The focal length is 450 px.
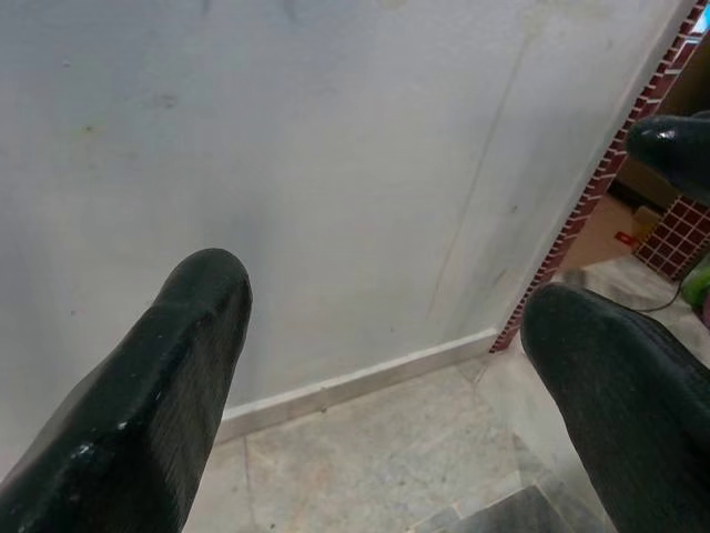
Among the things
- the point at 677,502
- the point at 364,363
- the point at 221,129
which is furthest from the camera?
the point at 364,363

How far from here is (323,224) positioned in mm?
677

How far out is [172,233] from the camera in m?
0.571

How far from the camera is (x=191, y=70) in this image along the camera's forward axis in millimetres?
462

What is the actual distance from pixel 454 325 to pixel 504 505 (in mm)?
388

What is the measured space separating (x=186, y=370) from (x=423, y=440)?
1010 millimetres

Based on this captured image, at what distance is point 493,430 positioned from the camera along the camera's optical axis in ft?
3.423

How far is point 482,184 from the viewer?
0.792m

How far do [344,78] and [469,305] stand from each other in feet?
2.147

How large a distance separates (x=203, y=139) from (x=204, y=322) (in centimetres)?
49.0

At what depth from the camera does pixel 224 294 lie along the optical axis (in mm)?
86

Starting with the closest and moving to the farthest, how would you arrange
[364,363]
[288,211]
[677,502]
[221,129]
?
[677,502]
[221,129]
[288,211]
[364,363]

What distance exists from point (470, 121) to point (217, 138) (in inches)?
14.91

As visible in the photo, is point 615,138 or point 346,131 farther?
point 615,138

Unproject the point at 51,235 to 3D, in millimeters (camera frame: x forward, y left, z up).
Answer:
(504, 343, 35)

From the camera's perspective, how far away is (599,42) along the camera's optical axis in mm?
698

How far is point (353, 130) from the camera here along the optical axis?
0.598 m

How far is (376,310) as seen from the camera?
0.885m

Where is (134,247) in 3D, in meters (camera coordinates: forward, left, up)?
(0.559, 0.277, 0.025)

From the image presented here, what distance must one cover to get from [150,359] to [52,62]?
0.468 m

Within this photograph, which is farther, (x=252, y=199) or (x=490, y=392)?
(x=490, y=392)

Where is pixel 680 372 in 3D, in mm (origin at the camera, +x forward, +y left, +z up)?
(65, -47, -15)

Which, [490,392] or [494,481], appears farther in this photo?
[490,392]
